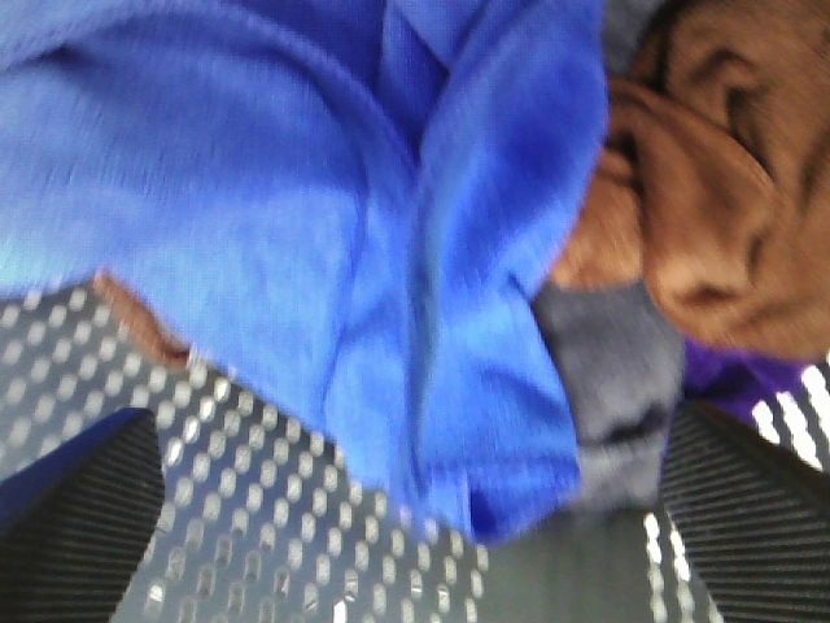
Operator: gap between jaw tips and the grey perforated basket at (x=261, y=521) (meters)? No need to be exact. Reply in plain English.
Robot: Right now, the grey perforated basket at (x=261, y=521) is 0.12 m from the gripper tips.
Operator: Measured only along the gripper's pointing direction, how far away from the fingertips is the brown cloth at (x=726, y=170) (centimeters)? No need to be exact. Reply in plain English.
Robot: Counting only the direction the gripper points, the brown cloth at (x=726, y=170) is ahead of the jaw tips by 7 cm.
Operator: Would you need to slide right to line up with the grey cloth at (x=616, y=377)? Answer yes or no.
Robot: yes
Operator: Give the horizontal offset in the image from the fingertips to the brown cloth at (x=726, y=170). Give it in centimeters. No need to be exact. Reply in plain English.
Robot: The horizontal offset in the image from the tool tip to the brown cloth at (x=726, y=170) is 9 cm to the right.
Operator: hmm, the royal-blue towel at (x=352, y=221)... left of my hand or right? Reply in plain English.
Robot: Relative to my fingers, the royal-blue towel at (x=352, y=221) is on my left.
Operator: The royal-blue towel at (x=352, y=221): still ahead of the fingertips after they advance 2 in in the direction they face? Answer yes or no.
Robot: yes
